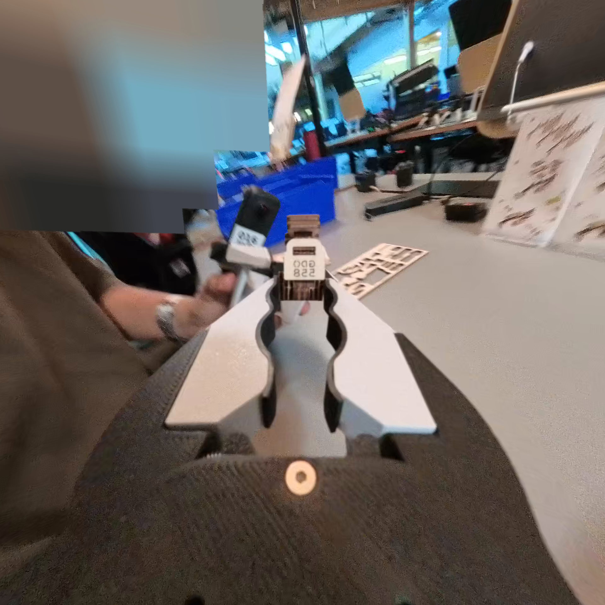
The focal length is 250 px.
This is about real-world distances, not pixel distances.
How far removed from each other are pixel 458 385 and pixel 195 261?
67.9cm

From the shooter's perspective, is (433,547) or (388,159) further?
(388,159)

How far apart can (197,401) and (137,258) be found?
1.105 metres

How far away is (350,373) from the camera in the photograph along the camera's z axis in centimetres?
7.7

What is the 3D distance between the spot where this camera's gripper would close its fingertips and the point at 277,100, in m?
1.606

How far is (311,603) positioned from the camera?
36 mm

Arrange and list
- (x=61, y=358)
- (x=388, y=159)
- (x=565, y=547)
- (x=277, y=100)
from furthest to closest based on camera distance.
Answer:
(x=388, y=159)
(x=277, y=100)
(x=61, y=358)
(x=565, y=547)

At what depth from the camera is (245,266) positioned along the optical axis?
20.2 cm

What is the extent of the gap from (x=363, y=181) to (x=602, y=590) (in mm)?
861

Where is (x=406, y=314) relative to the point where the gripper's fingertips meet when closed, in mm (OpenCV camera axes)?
(121, 29, 144)

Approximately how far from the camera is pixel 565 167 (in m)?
0.308

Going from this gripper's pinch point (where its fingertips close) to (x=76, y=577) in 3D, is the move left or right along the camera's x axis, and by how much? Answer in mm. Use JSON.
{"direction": "left", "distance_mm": 34}

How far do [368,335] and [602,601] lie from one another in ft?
0.522

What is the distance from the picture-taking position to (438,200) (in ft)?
1.902

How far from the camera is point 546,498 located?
0.140 meters

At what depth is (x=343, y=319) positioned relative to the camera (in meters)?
0.100

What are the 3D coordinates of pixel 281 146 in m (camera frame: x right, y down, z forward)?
(-0.106, -0.774, 1.263)

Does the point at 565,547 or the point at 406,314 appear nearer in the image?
the point at 565,547

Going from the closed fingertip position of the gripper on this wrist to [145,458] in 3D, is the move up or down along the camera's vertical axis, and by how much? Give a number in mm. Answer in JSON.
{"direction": "down", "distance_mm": 49}

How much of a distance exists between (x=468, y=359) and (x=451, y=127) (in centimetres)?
206.0

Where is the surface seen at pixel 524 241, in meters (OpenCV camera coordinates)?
(0.303, -0.083, 0.346)

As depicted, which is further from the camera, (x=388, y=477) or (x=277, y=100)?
(x=277, y=100)

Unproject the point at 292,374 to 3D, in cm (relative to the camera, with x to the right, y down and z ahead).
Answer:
(-1.1, 7.6, 26.9)

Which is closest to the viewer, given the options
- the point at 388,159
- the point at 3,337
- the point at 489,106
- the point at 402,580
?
the point at 402,580

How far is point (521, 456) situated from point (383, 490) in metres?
0.175

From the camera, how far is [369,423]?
0.215 ft

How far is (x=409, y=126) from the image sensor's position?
225.8 centimetres
